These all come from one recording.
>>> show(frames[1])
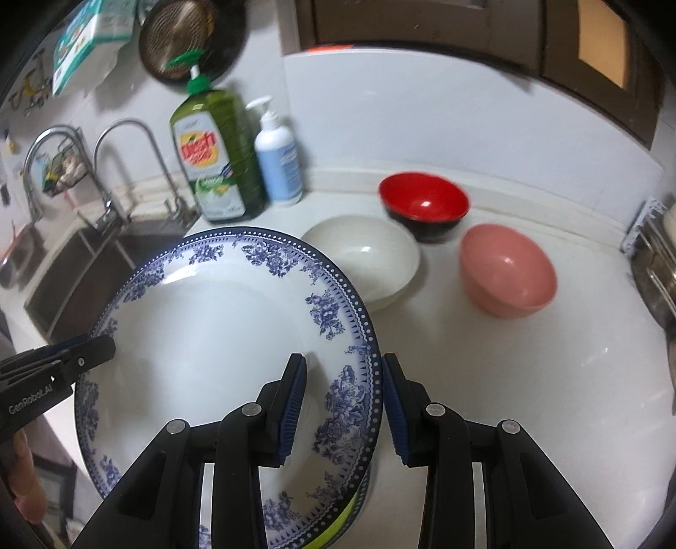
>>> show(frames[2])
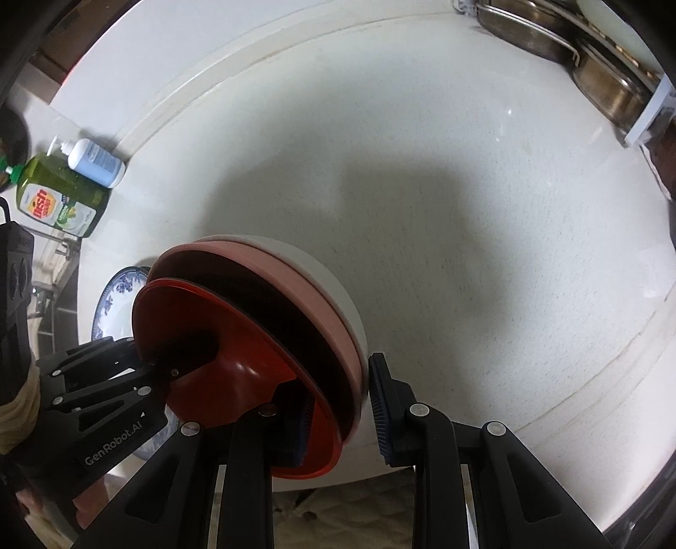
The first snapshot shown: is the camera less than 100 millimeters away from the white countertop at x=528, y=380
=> No.
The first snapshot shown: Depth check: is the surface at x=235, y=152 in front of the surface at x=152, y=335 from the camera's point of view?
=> No.
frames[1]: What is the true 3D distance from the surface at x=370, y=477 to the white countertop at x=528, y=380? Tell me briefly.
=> Best guess: 180 millimeters.
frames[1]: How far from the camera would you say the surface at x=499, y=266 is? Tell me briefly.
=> 280 millimeters, roughly.
